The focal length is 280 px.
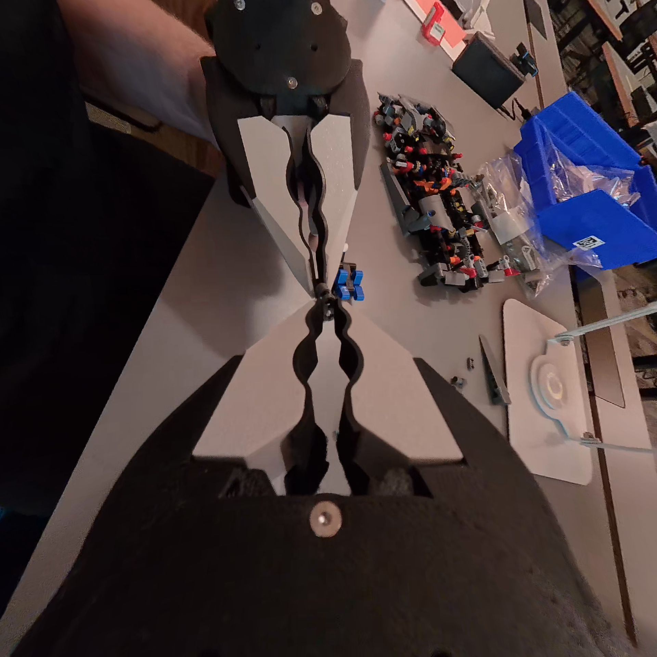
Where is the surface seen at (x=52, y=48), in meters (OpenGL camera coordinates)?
(-0.152, 0.154, -0.152)

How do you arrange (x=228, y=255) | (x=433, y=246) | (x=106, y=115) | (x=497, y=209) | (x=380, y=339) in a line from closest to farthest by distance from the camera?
(x=380, y=339) < (x=228, y=255) < (x=433, y=246) < (x=497, y=209) < (x=106, y=115)

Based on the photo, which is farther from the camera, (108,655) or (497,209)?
(497,209)

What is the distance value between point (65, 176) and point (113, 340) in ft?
0.383

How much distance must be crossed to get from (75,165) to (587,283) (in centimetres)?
75.0

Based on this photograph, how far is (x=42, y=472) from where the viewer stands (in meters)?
0.264

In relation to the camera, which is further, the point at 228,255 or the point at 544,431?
the point at 544,431

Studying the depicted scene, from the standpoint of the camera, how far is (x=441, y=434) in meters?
0.069

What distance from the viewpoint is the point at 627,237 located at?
1.555 ft

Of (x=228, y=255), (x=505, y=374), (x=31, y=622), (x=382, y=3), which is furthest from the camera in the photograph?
(x=382, y=3)

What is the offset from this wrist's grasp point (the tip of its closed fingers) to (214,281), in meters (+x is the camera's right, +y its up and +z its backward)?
(-0.093, 0.023, -0.071)

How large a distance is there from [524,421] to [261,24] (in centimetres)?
43.4

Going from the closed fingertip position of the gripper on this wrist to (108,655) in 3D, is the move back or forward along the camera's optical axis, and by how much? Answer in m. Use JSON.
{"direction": "back", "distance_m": 0.116}

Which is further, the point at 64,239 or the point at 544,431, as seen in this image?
the point at 544,431

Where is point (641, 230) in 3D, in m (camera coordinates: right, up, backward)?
(0.515, 0.162, -0.453)

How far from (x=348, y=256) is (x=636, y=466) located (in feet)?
1.849

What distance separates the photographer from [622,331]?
543mm

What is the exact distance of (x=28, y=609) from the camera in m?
0.138

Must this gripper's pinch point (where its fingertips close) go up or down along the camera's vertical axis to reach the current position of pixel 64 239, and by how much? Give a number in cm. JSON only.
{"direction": "up", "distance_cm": 4.2}

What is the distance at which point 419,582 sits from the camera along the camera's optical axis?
4.2 centimetres

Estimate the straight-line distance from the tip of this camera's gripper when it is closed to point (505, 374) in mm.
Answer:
310

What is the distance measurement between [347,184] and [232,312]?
0.425ft

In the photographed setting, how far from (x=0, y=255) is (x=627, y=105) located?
296.1 centimetres

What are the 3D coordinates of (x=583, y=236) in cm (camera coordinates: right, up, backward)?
(45.1, 16.3, -48.8)

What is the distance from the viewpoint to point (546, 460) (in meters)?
0.336

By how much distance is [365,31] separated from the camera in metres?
0.427

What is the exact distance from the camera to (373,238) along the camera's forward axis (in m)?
0.314
